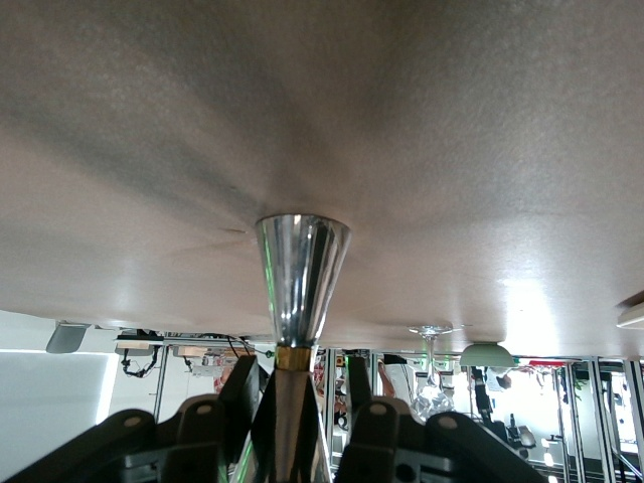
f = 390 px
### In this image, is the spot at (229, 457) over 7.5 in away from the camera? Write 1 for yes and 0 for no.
0

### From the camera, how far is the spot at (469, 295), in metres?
0.31 m

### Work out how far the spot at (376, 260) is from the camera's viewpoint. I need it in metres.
0.21 m

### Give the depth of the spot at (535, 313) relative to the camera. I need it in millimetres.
394 mm

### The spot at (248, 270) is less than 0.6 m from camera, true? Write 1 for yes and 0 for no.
1

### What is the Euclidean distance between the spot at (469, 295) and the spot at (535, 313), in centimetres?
14 cm

